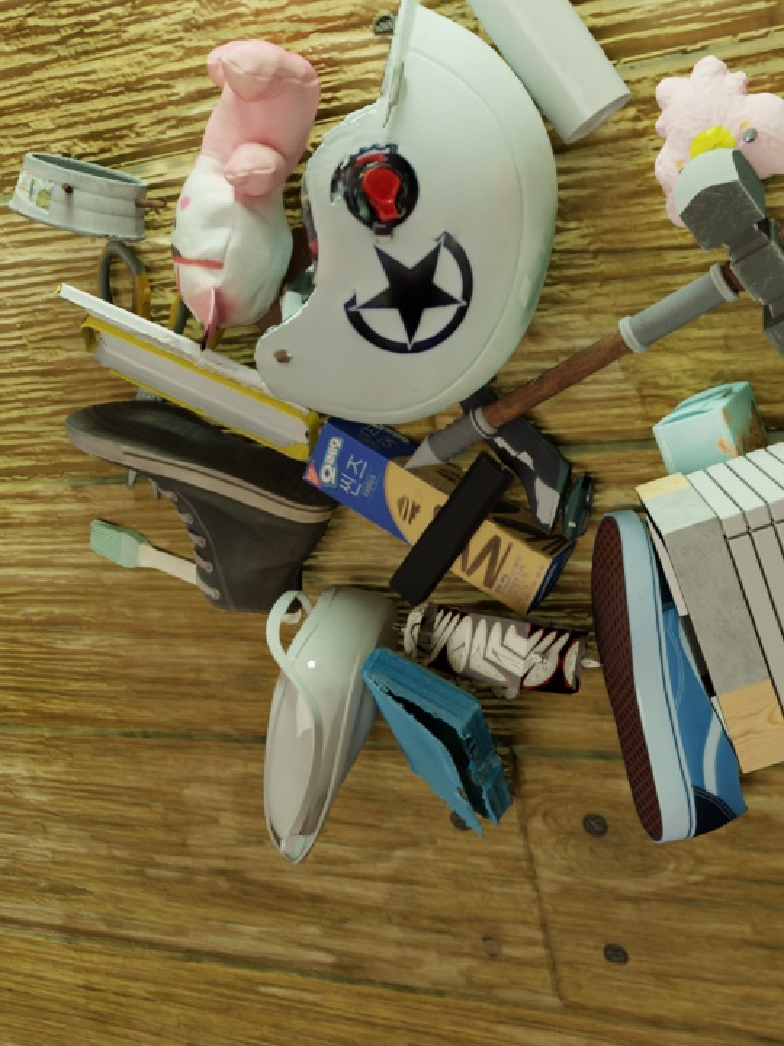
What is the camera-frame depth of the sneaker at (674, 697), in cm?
96.3
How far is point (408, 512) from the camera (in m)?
0.97
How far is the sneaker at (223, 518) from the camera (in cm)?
107.8
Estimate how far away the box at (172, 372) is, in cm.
102.2
